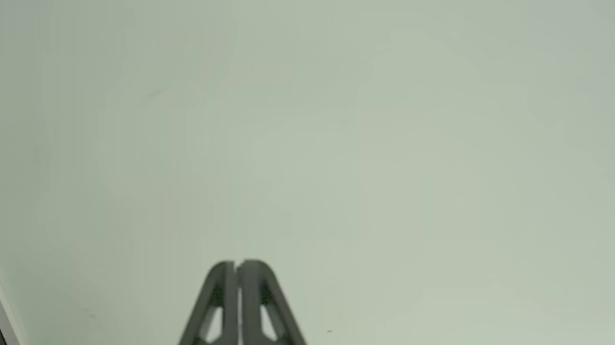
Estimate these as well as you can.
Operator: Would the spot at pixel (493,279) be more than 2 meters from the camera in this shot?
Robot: no
